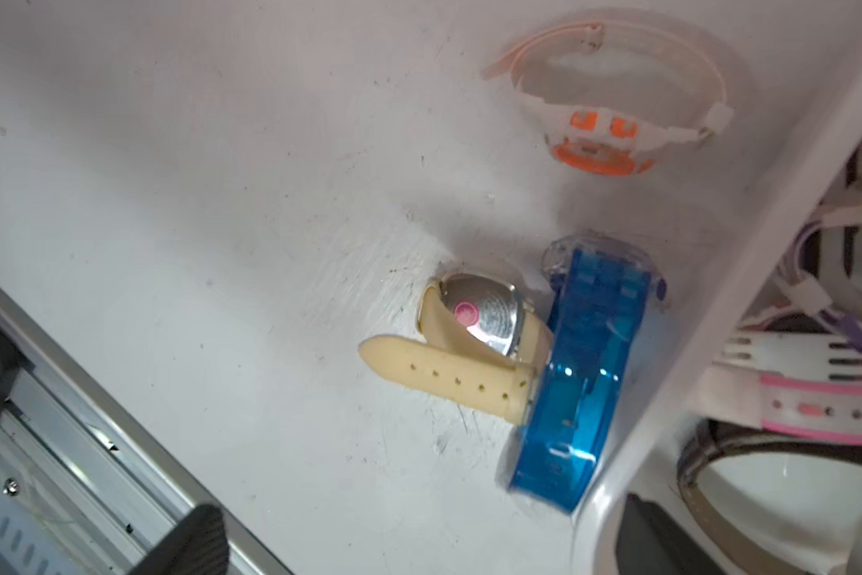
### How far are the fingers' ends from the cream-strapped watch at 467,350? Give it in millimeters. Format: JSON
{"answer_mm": 59}

